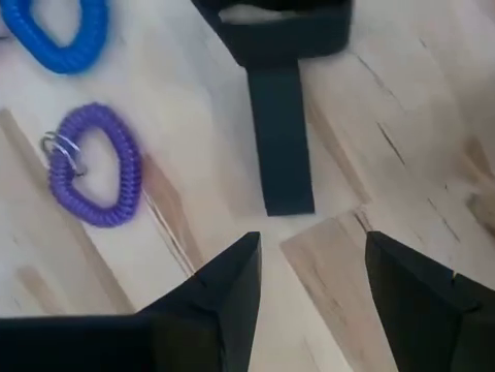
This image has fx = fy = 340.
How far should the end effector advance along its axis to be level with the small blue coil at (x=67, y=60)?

Approx. 5.3 centimetres

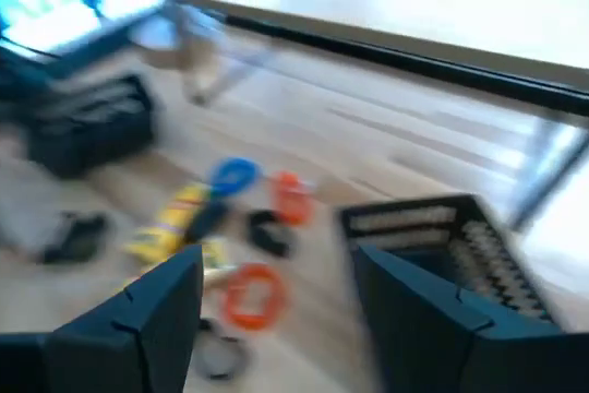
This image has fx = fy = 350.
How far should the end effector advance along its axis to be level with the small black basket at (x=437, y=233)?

Approx. 16.7 centimetres

